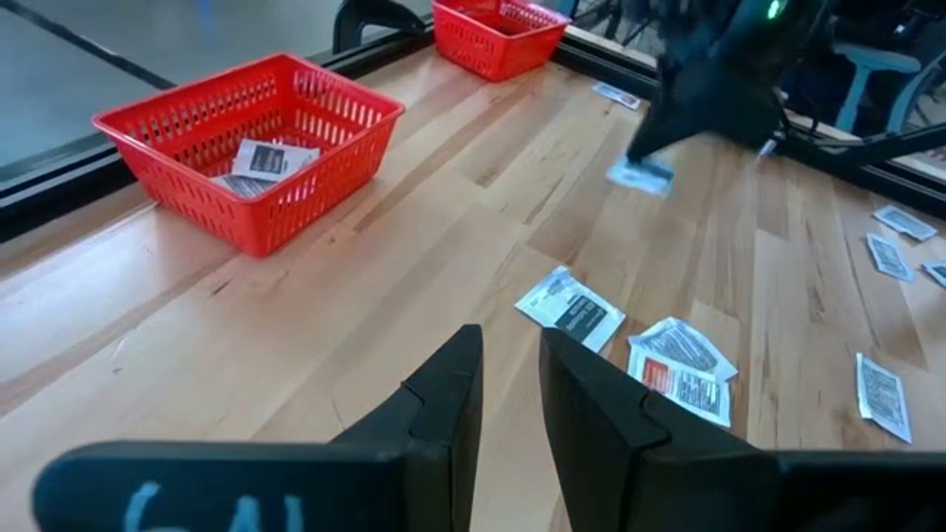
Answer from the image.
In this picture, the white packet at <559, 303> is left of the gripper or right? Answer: right
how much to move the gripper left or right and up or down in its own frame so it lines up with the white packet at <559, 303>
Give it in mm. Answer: right 44, down 73
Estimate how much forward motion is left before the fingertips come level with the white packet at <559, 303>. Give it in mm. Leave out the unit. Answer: 194
